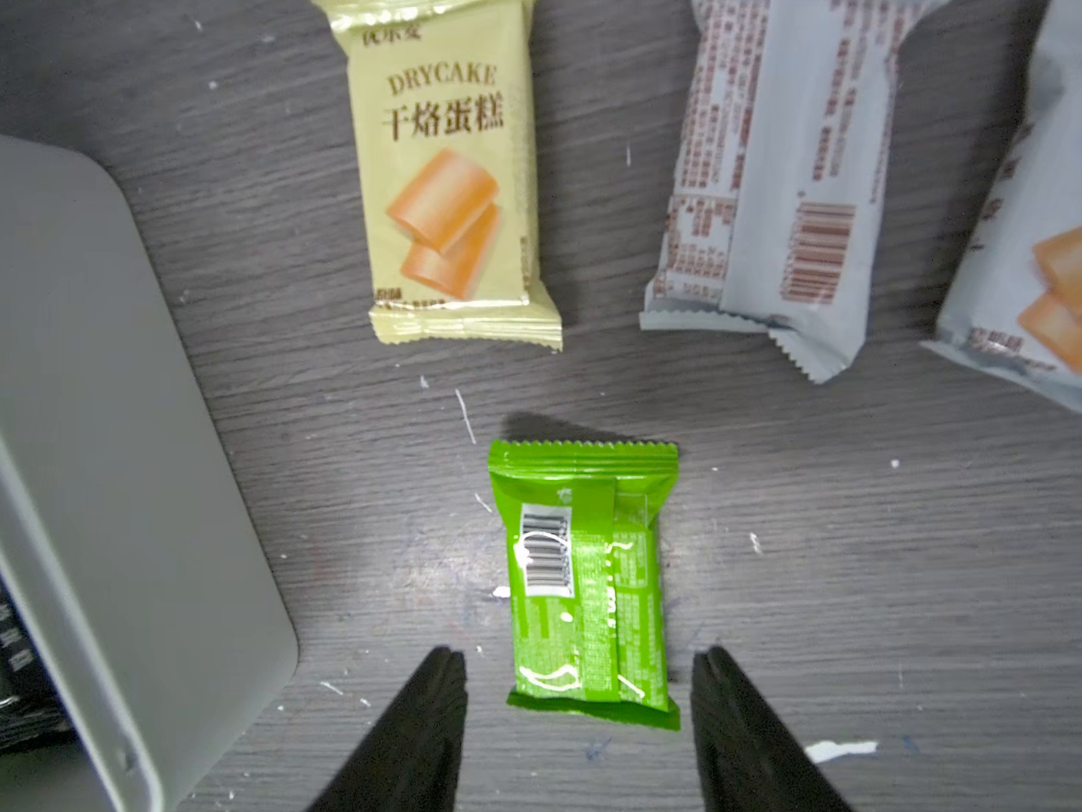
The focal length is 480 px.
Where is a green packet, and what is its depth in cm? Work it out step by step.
Location: (580, 494)
Edges: (583, 443), (584, 713)
Apparent span = √((584 - 583)² + (713 - 443)²) = 270 px
True span ≈ 7.8 cm
Distance from the camera = focal length × true span / apparent span = 480 × 7.8 / 270 = 13.9 cm
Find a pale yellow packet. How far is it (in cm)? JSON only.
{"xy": [433, 28], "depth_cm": 11.4}
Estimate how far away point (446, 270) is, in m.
0.12
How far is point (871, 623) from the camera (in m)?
0.14
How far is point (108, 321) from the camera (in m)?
0.14
